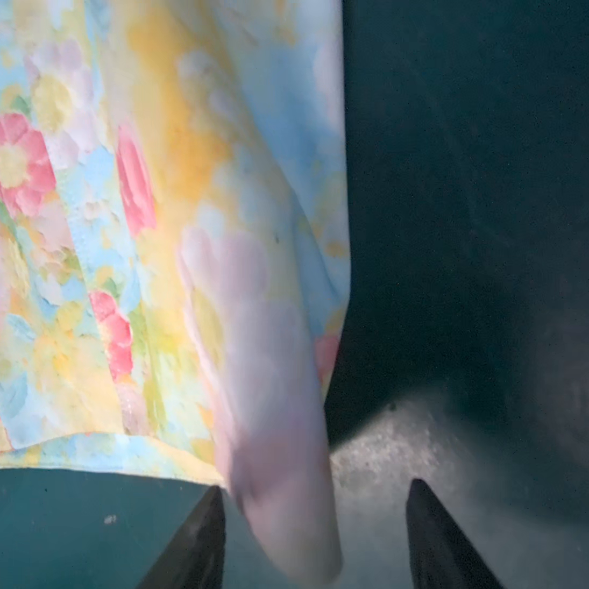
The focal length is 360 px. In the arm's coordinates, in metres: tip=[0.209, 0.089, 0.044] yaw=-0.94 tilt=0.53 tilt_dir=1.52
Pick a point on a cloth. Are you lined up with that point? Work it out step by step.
Cloth: pixel (70, 170)
Going straight down, the gripper lands at: (350, 446)
Offset right in the picture ≈ -0.125 m
Offset up in the picture ≈ 0.096 m
Picture right, in the arm's axes = (cos(yaw), sin(yaw)) = (cos(-0.94), sin(-0.94)) = (0.590, -0.808)
Picture up, in the arm's axes = (-sin(yaw), cos(yaw)) = (0.808, 0.590)
Move = offset right * picture right + offset up * picture up = -0.125 * (0.590, -0.808) + 0.096 * (0.808, 0.590) = (0.004, 0.158) m
New position = tip + move = (0.209, 0.089) + (0.004, 0.158) = (0.213, 0.247) m
Length of the move = sqrt(0.004^2 + 0.158^2) = 0.158 m
Lined up (within 0.02 m)? 0.158 >= 0.02, so no
